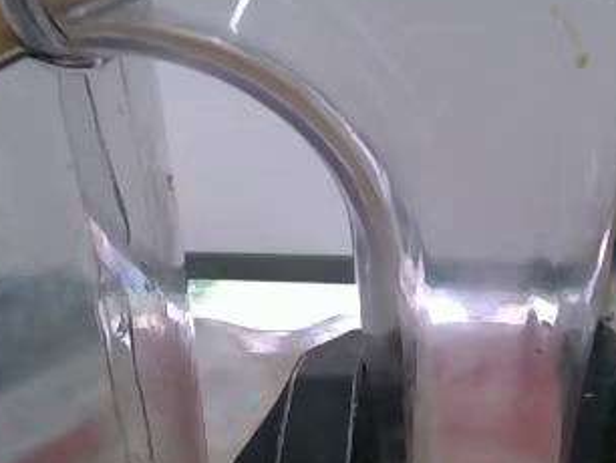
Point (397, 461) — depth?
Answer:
3.0 in
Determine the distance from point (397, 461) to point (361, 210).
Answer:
1.0 in
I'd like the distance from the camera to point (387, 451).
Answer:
3.0 in
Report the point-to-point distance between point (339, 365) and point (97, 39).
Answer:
1.4 in
